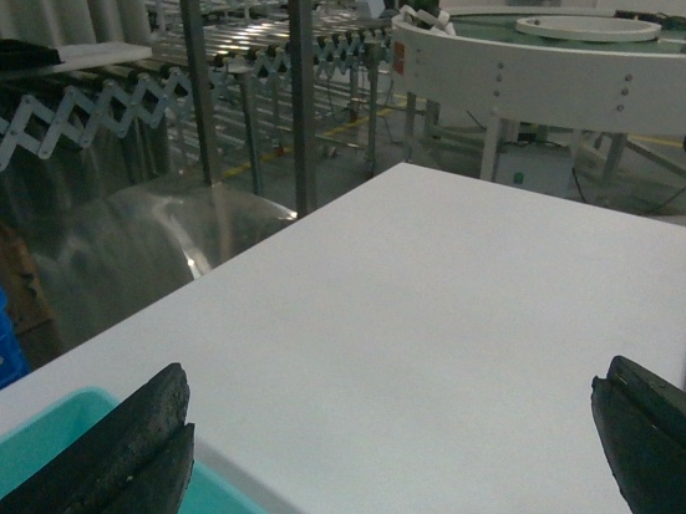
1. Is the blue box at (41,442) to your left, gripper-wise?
yes
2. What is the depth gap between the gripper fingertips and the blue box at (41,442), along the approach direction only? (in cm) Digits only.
12.4
